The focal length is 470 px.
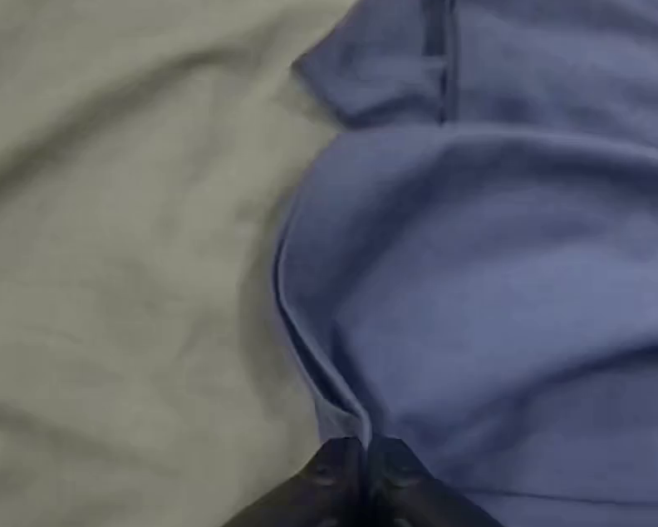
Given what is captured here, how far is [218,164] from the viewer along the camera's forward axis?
136mm

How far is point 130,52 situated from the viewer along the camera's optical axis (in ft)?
0.468

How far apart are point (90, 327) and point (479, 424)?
117mm

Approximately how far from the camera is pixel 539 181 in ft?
0.470

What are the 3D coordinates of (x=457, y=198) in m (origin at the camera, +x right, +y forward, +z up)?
(0.040, 0.142, 0.020)

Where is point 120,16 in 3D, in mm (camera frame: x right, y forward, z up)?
(-77, 146, 88)

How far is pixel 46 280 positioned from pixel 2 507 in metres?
0.069

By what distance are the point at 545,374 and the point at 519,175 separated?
64mm

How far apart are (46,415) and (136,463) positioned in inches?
1.15

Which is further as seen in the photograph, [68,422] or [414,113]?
[414,113]

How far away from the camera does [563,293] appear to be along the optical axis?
0.141 metres

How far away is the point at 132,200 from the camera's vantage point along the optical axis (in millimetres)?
131

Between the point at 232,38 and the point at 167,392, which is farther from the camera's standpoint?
the point at 232,38

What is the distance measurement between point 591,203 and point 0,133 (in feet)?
0.667

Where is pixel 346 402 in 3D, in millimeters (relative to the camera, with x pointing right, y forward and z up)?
(5, 128, -39)

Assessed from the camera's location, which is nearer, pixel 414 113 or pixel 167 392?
pixel 167 392

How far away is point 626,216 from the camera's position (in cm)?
14.7

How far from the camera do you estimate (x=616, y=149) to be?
0.468ft

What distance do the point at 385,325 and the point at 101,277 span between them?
8.3 centimetres

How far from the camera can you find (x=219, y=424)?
0.119m

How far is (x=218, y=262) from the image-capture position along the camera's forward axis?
129 mm
